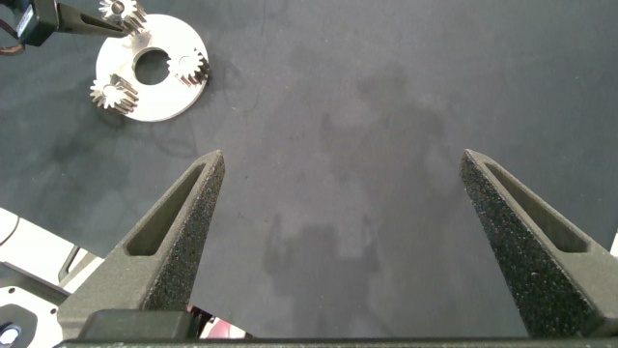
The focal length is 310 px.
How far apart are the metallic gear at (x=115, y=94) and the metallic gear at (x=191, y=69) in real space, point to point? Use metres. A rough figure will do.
Around 0.09 m.
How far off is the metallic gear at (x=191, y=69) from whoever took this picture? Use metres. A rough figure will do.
Around 0.37 m.
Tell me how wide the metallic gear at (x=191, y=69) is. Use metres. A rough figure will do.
Around 0.04 m.
